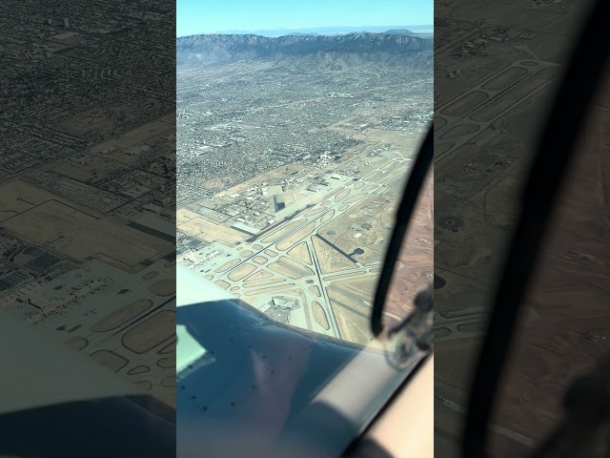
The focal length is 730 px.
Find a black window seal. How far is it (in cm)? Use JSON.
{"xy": [401, 228], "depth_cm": 119.3}
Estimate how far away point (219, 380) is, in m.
1.060
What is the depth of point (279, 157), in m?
1.316
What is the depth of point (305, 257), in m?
1.183
